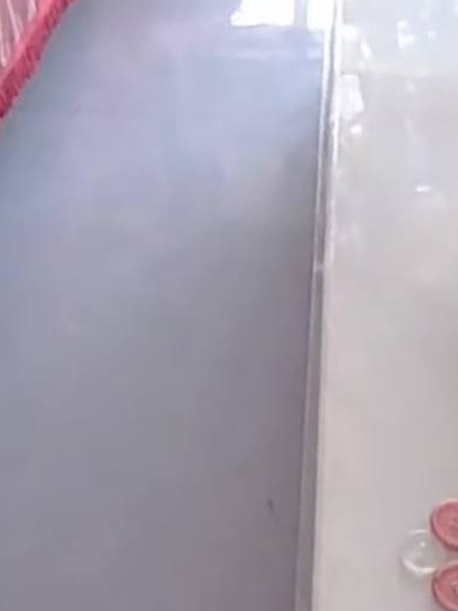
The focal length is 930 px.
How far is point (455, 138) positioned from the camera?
0.642 metres

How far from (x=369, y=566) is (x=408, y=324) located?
5.83 inches

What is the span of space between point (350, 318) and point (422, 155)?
0.528 feet

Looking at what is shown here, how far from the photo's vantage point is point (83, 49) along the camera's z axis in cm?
162.3

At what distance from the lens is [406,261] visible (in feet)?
1.823

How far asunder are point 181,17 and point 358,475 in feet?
4.817

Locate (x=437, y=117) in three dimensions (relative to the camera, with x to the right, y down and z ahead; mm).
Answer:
(145, -131, 659)

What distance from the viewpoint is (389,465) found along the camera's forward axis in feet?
1.526

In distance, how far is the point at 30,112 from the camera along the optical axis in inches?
61.00

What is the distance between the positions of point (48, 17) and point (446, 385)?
3.433ft

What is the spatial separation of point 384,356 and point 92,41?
126.9 centimetres

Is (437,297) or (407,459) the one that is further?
(437,297)

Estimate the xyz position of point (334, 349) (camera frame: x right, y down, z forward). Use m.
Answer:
(0.058, 0.024, 0.510)

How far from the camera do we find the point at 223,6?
6.113 ft

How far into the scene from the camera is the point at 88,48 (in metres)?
1.628

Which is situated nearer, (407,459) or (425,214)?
(407,459)

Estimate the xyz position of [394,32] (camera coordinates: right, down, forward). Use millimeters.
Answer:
(126, -208, 720)

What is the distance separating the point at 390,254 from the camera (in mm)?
560

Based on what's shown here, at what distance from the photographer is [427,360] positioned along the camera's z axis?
51.0cm

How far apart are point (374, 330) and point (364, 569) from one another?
14.2 centimetres
